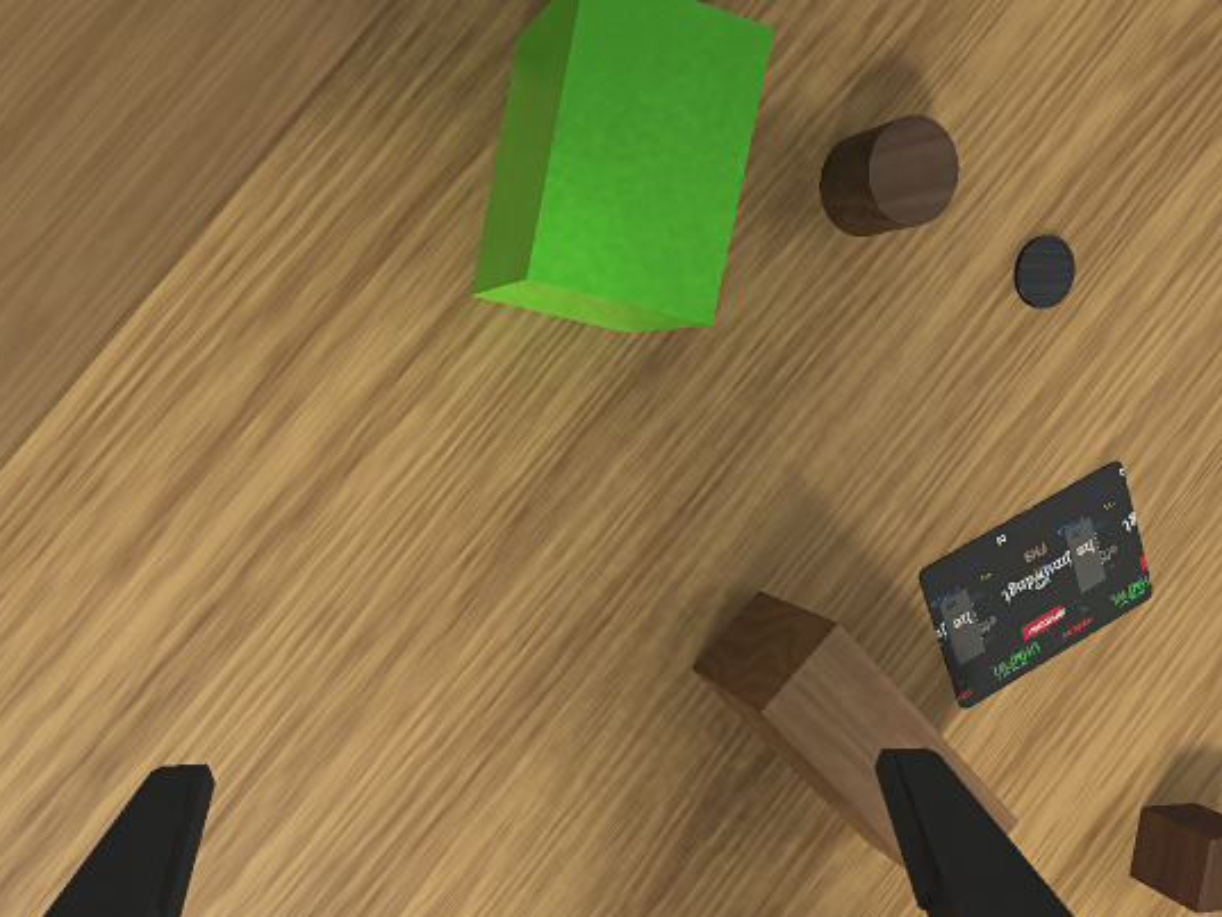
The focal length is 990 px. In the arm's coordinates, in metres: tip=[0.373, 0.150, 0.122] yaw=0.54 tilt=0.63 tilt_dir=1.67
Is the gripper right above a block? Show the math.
Block: pixel (622, 162)
Spot straight below the gripper: (381, 566)
Error right in the image: about 0.050 m
Error up in the image: about 0.095 m
Image right, in the arm's axes = (cos(yaw), sin(yaw)) = (cos(0.54), sin(0.54)) = (0.858, 0.514)
Image up, in the arm's axes = (-sin(yaw), cos(yaw)) = (-0.514, 0.858)
Move = error right * image right + error up * image up = 0.050 * (0.858, 0.514) + 0.095 * (-0.514, 0.858) = (-0.006, 0.107) m
Goal = tip + move = (0.373, 0.150) + (-0.006, 0.107) = (0.367, 0.257) m
Length of the move = sqrt((-0.006)^2 + 0.107^2) = 0.107 m
Lined up (within 0.02 m)? 0.107 >= 0.02, so no
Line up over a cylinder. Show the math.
Cylinder: pixel (890, 176)
Spot straight below the gripper: (381, 566)
Error right in the image: about 0.139 m
Error up in the image: about 0.100 m
Image right, in the arm's axes = (cos(yaw), sin(yaw)) = (cos(0.54), sin(0.54)) = (0.858, 0.514)
Image up, in the arm's axes = (-sin(yaw), cos(yaw)) = (-0.514, 0.858)
Move = error right * image right + error up * image up = 0.139 * (0.858, 0.514) + 0.100 * (-0.514, 0.858) = (0.068, 0.157) m
Goal = tip + move = (0.373, 0.150) + (0.068, 0.157) = (0.441, 0.307) m
Length of the move = sqrt(0.068^2 + 0.157^2) = 0.171 m
Already lined up (within 0.02 m)? 0.171 >= 0.02, so no
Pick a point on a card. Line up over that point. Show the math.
Card: pixel (1036, 583)
Spot straight below the gripper: (381, 566)
Error right in the image: about 0.219 m
Error up in the image: about -0.024 m
Image right, in the arm's axes = (cos(yaw), sin(yaw)) = (cos(0.54), sin(0.54)) = (0.858, 0.514)
Image up, in the arm's axes = (-sin(yaw), cos(yaw)) = (-0.514, 0.858)
Move = error right * image right + error up * image up = 0.219 * (0.858, 0.514) + (-0.024) * (-0.514, 0.858) = (0.200, 0.092) m
Goal = tip + move = (0.373, 0.150) + (0.200, 0.092) = (0.573, 0.242) m
Length of the move = sqrt(0.200^2 + 0.092^2) = 0.220 m
Already lined up (within 0.02 m)? 0.220 >= 0.02, so no
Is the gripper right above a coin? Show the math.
Coin: pixel (1045, 271)
Spot straight below the gripper: (381, 566)
Error right in the image: about 0.213 m
Error up in the image: about 0.077 m
Image right, in the arm's axes = (cos(yaw), sin(yaw)) = (cos(0.54), sin(0.54)) = (0.858, 0.514)
Image up, in the arm's axes = (-sin(yaw), cos(yaw)) = (-0.514, 0.858)
Move = error right * image right + error up * image up = 0.213 * (0.858, 0.514) + 0.077 * (-0.514, 0.858) = (0.143, 0.176) m
Goal = tip + move = (0.373, 0.150) + (0.143, 0.176) = (0.516, 0.326) m
Length of the move = sqrt(0.143^2 + 0.176^2) = 0.227 m
Lined up (within 0.02 m)? 0.227 >= 0.02, so no
